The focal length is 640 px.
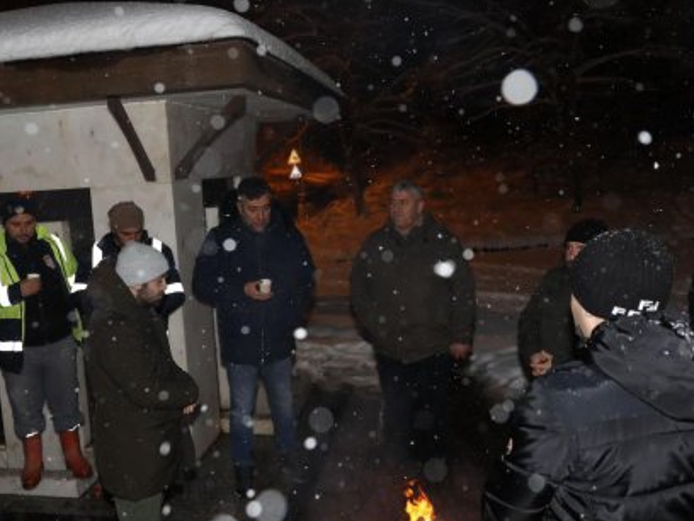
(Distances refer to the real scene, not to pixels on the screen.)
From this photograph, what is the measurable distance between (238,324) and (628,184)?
22.5 metres

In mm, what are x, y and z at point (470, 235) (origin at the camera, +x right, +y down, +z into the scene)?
(3989, -805, 21475)

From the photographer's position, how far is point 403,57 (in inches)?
956

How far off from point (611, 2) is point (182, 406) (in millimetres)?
20452

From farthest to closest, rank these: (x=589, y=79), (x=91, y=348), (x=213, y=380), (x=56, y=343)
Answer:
(x=589, y=79) → (x=213, y=380) → (x=56, y=343) → (x=91, y=348)

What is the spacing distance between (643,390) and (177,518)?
395cm

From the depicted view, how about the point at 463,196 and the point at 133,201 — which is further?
the point at 463,196

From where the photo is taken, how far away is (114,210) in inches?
193

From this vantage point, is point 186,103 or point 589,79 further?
point 589,79

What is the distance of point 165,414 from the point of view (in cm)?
371

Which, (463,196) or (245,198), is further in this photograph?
(463,196)

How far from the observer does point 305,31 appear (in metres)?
22.6

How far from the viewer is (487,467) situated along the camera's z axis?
224 inches

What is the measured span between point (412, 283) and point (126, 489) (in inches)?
107

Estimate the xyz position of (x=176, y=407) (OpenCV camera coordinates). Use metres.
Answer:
(-1.00, 0.86, 3.65)

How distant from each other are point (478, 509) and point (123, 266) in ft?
10.7

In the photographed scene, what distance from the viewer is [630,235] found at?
2.17 metres

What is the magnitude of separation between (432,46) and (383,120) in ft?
12.4

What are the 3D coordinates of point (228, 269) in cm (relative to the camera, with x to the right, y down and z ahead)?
(-98, 8, 521)

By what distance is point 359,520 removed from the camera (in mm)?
4852

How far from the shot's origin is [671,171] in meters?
25.2

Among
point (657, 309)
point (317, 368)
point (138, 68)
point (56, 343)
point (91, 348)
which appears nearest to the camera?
point (657, 309)

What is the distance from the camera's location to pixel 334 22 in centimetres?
2231
